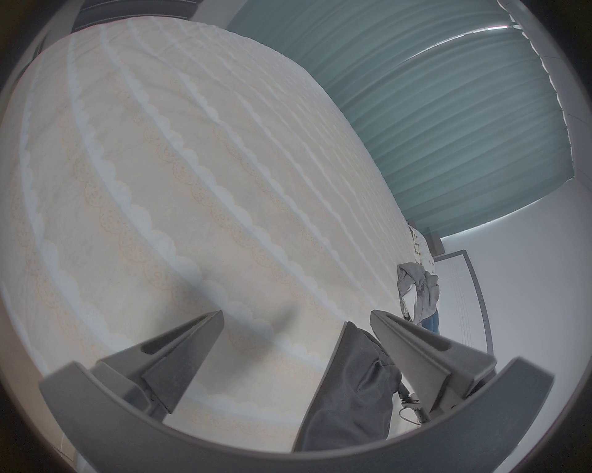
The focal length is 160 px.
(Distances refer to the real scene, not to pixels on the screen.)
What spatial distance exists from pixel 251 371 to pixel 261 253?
117 millimetres

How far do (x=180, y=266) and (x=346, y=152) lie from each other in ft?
1.976

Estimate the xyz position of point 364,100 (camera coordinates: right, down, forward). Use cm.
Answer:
(58.6, -113.5, 101.8)

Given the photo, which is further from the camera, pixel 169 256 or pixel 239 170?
pixel 239 170

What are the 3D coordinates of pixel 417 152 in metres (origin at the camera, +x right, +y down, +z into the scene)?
(1.069, -0.729, 1.080)

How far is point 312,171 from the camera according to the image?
0.971ft

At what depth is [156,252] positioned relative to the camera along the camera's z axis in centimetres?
9.9

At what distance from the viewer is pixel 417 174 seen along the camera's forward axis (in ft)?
3.903

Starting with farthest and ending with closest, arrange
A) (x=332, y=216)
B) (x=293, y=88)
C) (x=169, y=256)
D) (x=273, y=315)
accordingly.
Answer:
(x=293, y=88) > (x=332, y=216) > (x=273, y=315) > (x=169, y=256)

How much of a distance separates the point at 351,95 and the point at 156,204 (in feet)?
5.261

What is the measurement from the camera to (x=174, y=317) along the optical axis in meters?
0.094

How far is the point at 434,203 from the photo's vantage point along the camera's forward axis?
126.3cm

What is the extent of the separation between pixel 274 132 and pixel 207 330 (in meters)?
0.299

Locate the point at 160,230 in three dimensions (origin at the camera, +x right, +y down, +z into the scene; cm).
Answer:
(-10.7, -0.5, 10.5)

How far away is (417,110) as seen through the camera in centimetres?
87.1

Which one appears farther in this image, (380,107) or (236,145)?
(380,107)

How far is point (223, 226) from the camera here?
147 millimetres

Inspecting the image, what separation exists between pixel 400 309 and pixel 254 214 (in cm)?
54.4

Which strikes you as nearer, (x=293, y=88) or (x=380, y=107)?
(x=293, y=88)

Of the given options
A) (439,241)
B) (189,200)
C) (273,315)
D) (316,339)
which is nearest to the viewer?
(189,200)

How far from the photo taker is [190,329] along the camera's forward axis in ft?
0.210

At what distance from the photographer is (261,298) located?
0.489 ft

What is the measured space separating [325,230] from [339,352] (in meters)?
0.186
